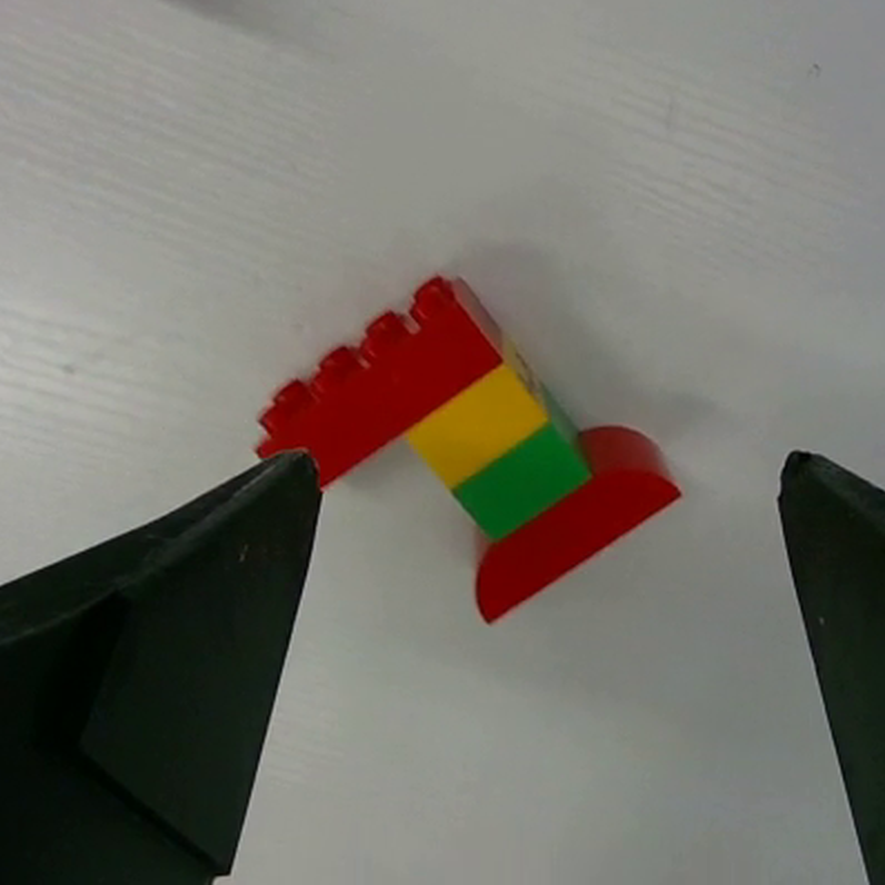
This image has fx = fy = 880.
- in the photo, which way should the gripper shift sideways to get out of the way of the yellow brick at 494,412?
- Right
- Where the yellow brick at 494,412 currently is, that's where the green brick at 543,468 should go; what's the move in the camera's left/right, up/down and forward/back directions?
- 0.012 meters left, 0.015 meters up and 0.005 meters back
